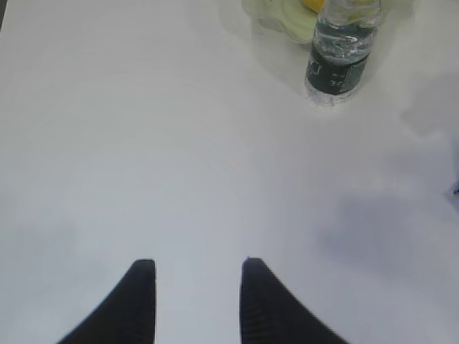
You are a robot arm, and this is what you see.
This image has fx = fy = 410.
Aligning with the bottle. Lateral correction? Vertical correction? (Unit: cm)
Right: 14.2 centimetres, up: 7.4 centimetres.

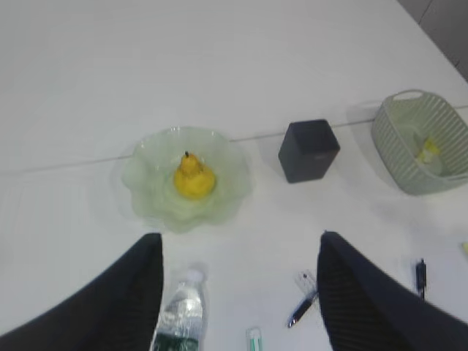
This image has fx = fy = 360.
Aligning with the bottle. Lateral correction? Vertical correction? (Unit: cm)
Left: 7.9 centimetres, down: 31.3 centimetres.

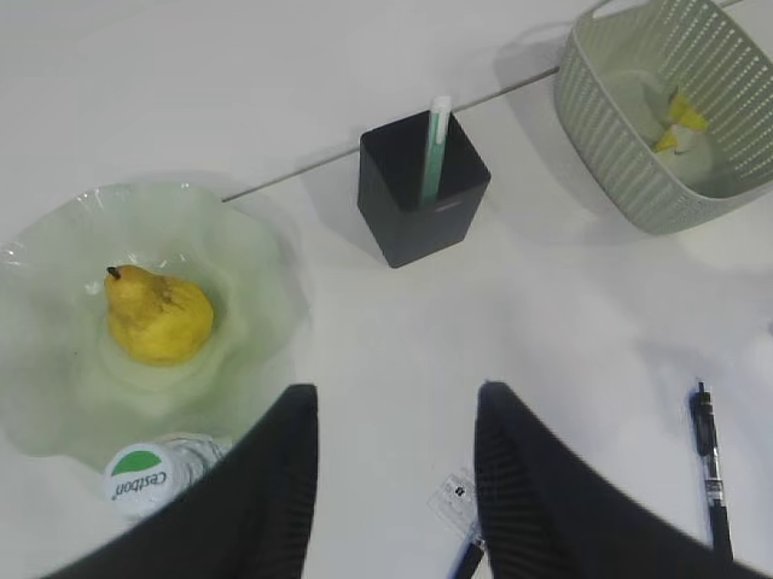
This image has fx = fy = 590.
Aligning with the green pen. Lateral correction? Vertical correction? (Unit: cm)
Right: 3.5 centimetres, up: 2.8 centimetres.

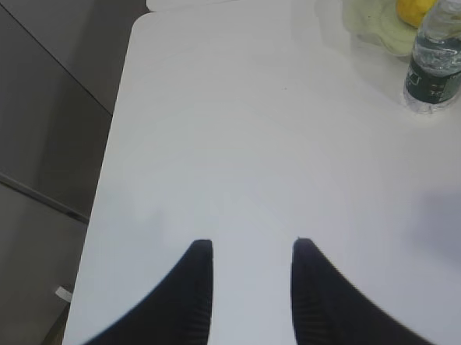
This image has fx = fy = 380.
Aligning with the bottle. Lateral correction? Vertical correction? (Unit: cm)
Right: 19.4 centimetres, up: 4.8 centimetres.

